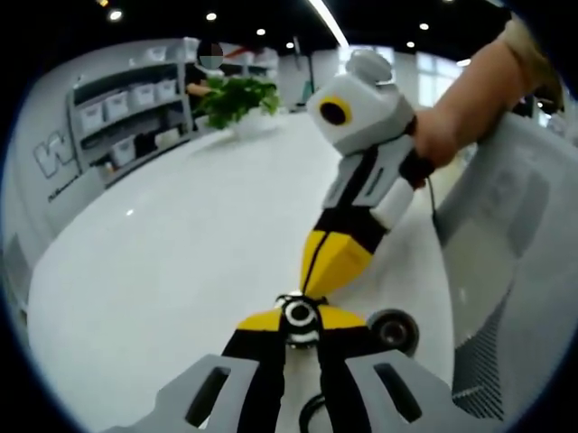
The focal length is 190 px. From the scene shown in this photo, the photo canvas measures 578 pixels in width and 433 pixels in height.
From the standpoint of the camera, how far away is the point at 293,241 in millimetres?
211

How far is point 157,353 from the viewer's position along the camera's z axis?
104 millimetres

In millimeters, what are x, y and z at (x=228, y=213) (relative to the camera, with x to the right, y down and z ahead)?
(-98, -11, 270)

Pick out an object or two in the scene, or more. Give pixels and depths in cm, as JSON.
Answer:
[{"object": "small metal wheel", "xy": [299, 318], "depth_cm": 11.9}]

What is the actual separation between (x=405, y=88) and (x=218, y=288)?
4.955 meters

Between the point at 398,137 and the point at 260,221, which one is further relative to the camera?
the point at 260,221

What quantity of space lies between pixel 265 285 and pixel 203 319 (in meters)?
0.066

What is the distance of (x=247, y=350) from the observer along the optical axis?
0.065m

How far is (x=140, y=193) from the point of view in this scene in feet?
1.380

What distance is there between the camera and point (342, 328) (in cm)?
8.0

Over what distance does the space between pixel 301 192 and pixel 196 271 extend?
0.625 ft

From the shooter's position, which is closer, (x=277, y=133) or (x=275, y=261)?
(x=275, y=261)

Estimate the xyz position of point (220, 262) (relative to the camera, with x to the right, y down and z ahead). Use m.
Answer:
(-0.081, 0.045, 0.192)

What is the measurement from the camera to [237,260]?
0.637 feet

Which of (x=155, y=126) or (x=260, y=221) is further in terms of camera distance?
(x=155, y=126)

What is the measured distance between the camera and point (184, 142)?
2.046 meters

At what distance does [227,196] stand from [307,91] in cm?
188.7

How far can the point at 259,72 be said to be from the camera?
293.6 cm
